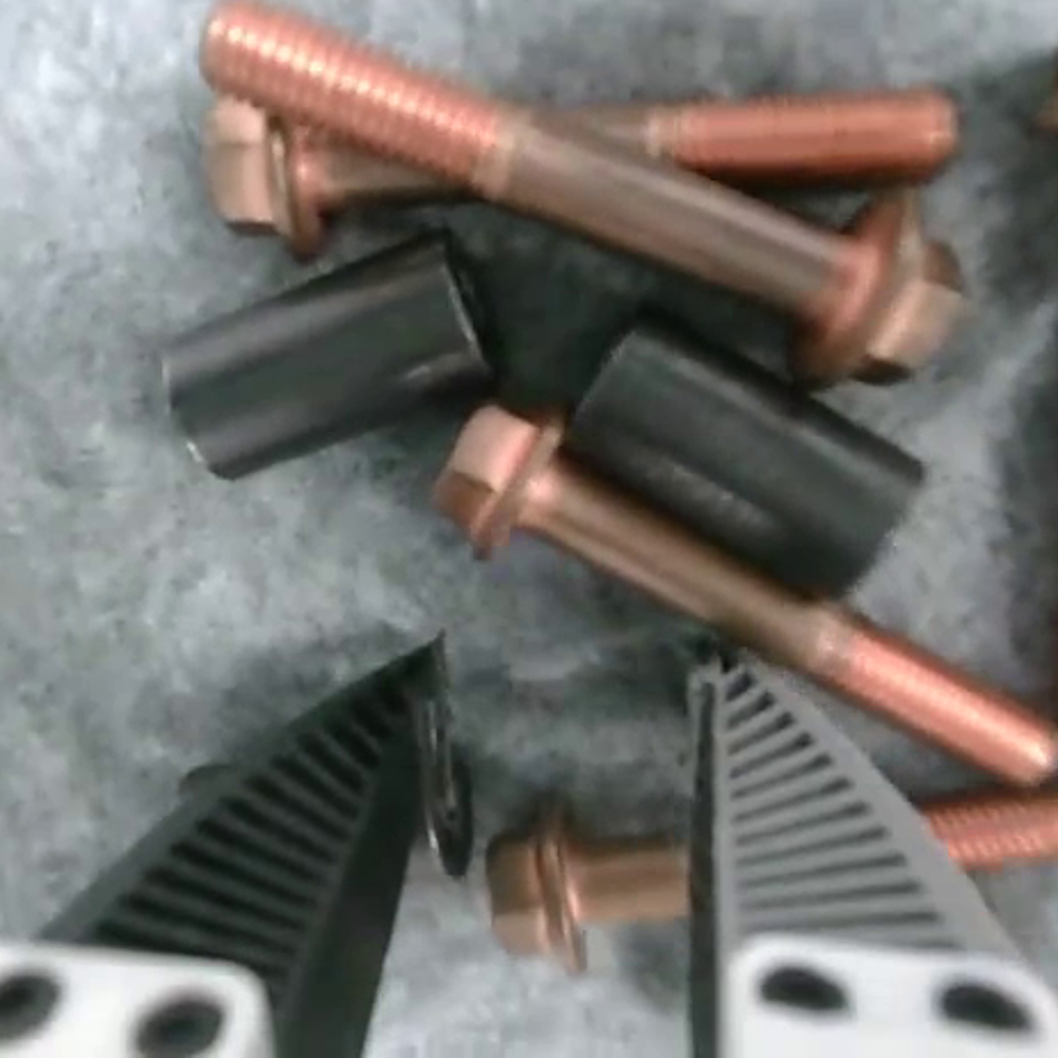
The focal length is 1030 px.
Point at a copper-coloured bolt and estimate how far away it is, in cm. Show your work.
Location: (874, 293)
Opposite edges: (282, 115), (958, 313)
Apparent size = √((958 - 282)² + (313 - 115)²) = 704 px
True size ≈ 6.8 cm
Distance from the camera = focal length · true size / apparent size = 1030 · 6.8 / 704 = 9.9 cm
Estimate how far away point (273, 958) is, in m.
0.08
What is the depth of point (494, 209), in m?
0.11
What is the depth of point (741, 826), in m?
0.08
